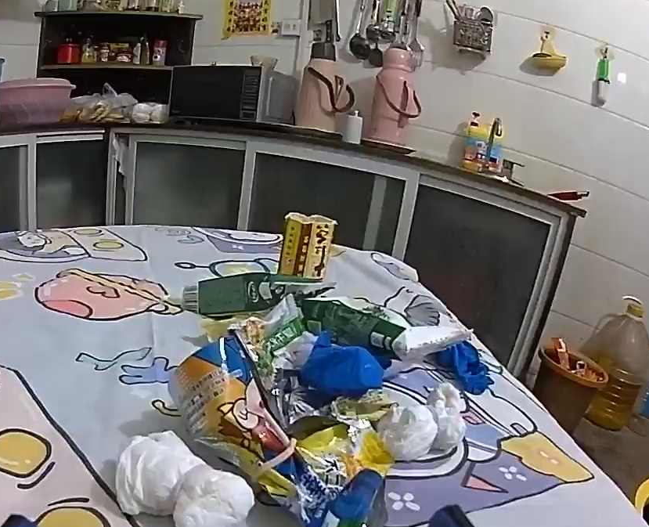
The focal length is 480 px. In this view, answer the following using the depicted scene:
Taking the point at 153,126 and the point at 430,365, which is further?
the point at 153,126

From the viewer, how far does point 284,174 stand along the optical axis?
164.8 centimetres

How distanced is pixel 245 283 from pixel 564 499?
1.138 ft

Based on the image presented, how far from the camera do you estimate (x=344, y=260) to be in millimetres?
830

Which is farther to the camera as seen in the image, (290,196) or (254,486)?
(290,196)

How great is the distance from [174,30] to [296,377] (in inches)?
97.67

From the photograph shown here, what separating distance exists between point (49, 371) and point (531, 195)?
4.482 ft

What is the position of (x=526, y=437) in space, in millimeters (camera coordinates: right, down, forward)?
(193, 147, 398)

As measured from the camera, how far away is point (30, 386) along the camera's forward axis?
314 mm

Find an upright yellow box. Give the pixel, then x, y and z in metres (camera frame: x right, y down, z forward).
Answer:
(309,244), at (-0.016, -0.020, 0.527)

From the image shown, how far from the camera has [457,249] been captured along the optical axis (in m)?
1.494

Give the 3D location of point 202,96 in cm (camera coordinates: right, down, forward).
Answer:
(-48.3, -73.6, 194.3)

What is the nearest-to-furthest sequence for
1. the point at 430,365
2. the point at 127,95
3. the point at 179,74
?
the point at 430,365, the point at 179,74, the point at 127,95

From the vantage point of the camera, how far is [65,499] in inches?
8.49

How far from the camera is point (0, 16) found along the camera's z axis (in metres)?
1.708

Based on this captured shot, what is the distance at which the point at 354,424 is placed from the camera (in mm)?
321

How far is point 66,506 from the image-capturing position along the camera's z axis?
21.1 cm

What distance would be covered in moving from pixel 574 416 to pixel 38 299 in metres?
1.560
